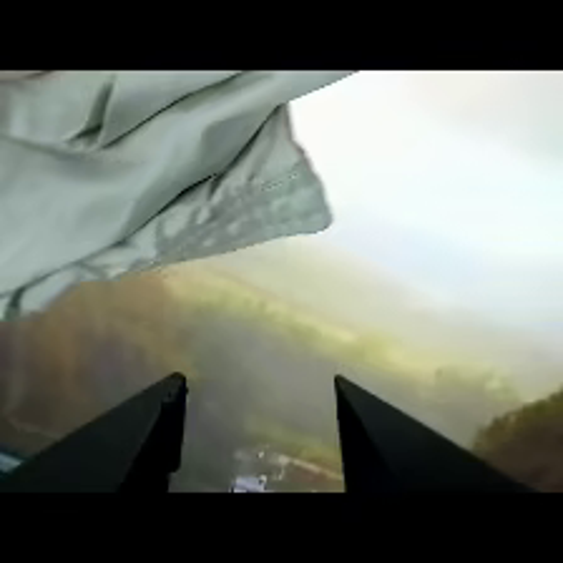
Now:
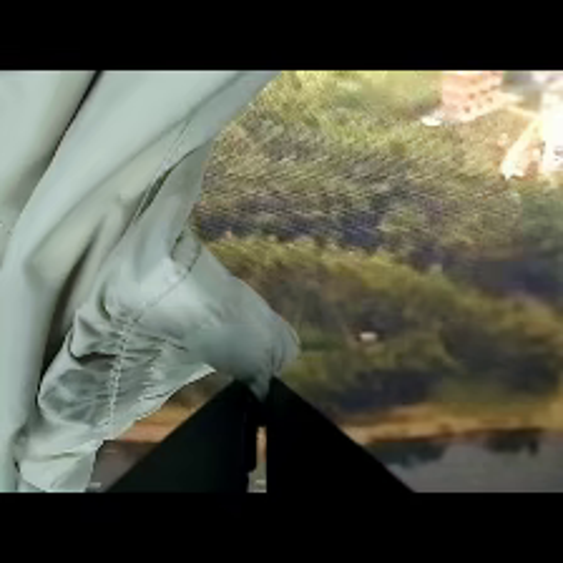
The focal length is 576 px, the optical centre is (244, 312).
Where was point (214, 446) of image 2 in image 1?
on the gripper
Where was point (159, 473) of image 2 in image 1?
on the gripper
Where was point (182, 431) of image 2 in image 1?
on the gripper
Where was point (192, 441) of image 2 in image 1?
on the gripper
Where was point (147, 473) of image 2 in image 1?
on the gripper
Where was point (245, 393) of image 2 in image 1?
on the gripper
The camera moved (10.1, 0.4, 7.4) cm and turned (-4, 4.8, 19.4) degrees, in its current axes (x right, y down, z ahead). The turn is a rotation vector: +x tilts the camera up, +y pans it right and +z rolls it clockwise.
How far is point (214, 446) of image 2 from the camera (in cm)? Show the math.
In image 1: it moves with the camera, so can't triangulate
Depth by eye: about 11.7 cm
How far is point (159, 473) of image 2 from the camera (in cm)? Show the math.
In image 1: it moves with the camera, so can't triangulate
Depth by eye: about 10.4 cm
